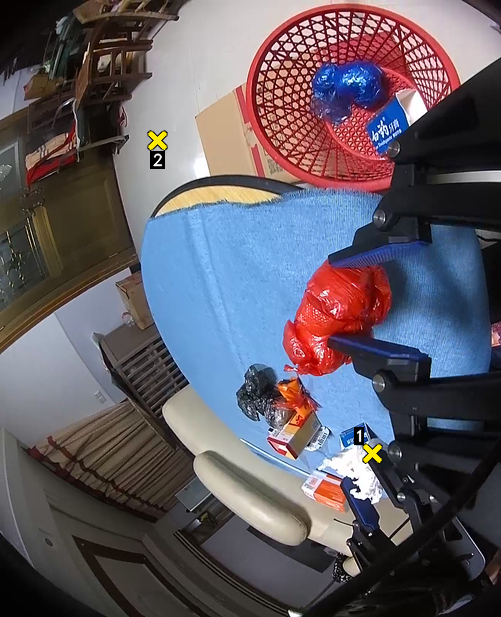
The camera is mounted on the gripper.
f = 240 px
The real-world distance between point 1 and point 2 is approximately 179.5 cm.
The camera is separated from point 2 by 116.4 cm.
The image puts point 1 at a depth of 13.6 cm.
